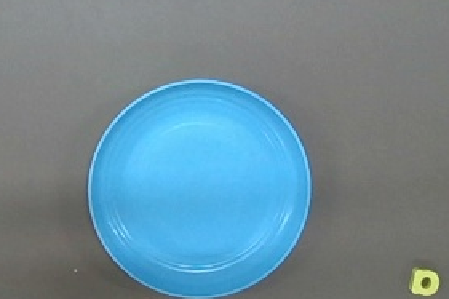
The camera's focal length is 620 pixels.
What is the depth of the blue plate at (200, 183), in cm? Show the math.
Physical size ≈ 19.7 cm
Edges: (88, 189), (310, 189)
Apparent size = 310 − 88 = 222 px
Depth = focal length × physical size ÷ apparent size = 620 × 19.7 ÷ 222 = 55.0 cm
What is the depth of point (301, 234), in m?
0.577
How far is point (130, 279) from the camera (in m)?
0.580
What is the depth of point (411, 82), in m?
0.566
